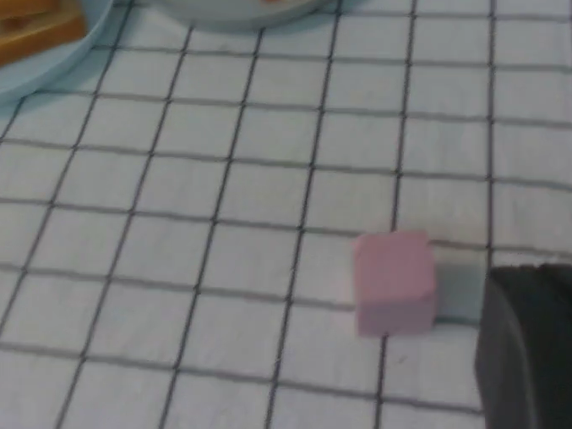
Query: Is the pink cube at pixel (393, 256) small enough across to fit a 7 centimeters opening?
a. Yes
b. No
Result: a. Yes
Query: Work out how far the pink cube at pixel (393, 256) is from the camera's viewpoint.
a. 35 centimeters
b. 23 centimeters
c. 10 centimeters
d. 15 centimeters
Result: a. 35 centimeters
